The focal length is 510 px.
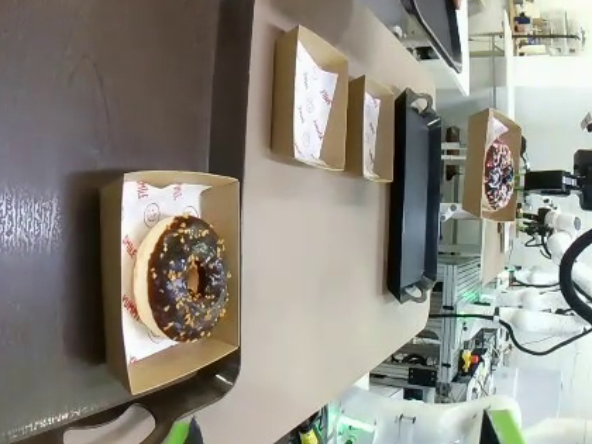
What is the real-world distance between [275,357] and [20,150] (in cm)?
36.1

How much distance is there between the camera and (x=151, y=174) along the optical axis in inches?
13.01

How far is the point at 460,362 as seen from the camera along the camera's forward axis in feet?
8.74

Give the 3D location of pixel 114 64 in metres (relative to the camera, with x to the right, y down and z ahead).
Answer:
(-0.128, -0.112, 0.334)

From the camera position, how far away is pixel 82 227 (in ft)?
1.04

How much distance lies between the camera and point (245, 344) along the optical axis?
1.619 ft

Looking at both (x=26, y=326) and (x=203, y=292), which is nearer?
(x=26, y=326)

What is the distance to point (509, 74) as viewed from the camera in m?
3.97

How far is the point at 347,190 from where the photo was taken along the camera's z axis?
711mm

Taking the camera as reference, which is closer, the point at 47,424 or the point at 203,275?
the point at 47,424

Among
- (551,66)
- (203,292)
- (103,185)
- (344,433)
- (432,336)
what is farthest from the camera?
(551,66)

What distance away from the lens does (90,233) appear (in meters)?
0.32

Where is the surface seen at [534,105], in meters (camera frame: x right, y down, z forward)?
(2.149, -1.105, 4.223)

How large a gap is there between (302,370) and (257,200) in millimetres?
225

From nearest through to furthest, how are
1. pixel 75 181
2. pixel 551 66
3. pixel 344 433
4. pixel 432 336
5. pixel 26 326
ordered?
pixel 26 326 < pixel 75 181 < pixel 344 433 < pixel 432 336 < pixel 551 66

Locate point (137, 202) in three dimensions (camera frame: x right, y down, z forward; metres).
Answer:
(-0.112, -0.015, 0.348)

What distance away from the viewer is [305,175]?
1.951ft

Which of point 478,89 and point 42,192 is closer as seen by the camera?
point 42,192

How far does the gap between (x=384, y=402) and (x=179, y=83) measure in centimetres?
89.0

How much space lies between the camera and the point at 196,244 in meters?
0.37

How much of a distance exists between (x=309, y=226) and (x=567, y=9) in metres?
4.72

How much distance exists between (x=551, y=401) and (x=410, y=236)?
1.81 metres

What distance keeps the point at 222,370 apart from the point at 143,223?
15.0 centimetres
